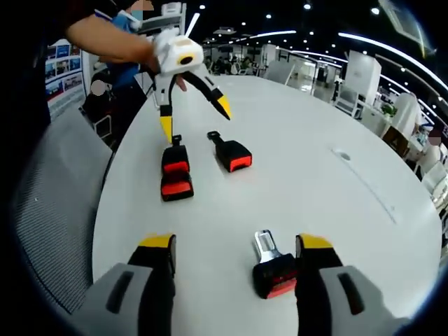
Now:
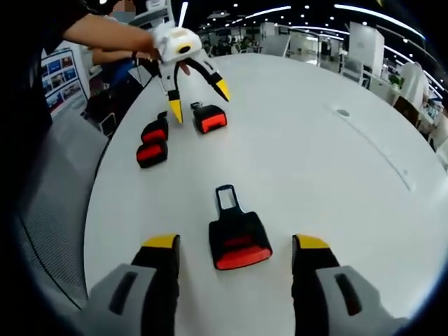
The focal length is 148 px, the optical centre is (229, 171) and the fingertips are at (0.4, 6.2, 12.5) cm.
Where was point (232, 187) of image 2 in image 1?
[269, 231]
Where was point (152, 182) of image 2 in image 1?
[180, 219]
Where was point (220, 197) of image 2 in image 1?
[258, 240]
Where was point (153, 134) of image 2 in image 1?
[176, 166]
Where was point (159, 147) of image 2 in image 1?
[188, 184]
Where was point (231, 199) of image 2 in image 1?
[269, 242]
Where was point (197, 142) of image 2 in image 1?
[221, 180]
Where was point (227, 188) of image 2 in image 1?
[265, 233]
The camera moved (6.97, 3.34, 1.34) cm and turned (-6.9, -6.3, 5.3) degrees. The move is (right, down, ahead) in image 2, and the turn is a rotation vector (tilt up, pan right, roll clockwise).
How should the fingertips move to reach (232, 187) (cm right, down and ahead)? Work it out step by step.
In image 1: (269, 231)
Lens distortion: small
With the camera's turn undone = (269, 231) rotated by (6.9, 6.3, -5.3) degrees = (290, 208)
Shift in x = 290 - 232 = 58 px
Pixels from centre = 290 - 229 = 61 px
Depth = (focal length * move right - pixels from centre * move ahead) / shift = (148 * 6.97 - 61 * 1.34) / 58 = (1031.56 - 81.74) / 58 = 949.82 / 58 = 16.4 cm
Right of the camera = (x - centre x) * depth / focal length = (232 - 229) * 16.4 / 148 = 0.3 cm
Down from the camera = (y - centre y) * depth / focal length = (187 - 171) * 16.4 / 148 = 1.8 cm
Offset = (right, down, depth) - fingertips = (0.3, 1.8, 16.4) - (0.4, 6.2, 12.5) = (-0.1, -4.4, 3.9) cm
Is that point where the fingertips would close? no
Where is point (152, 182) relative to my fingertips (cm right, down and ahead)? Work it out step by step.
In image 1: (180, 219)
Lens distortion: too large to triangulate
Depth ~ 19.7 cm
Right of the camera ~ -11.3 cm
Down from the camera ~ 1.6 cm
Offset = (right, down, depth) - fingertips = (-11.3, 1.6, 19.7) - (0.4, 6.2, 12.5) = (-11.7, -4.6, 7.2) cm
Is that point where the fingertips would close? no
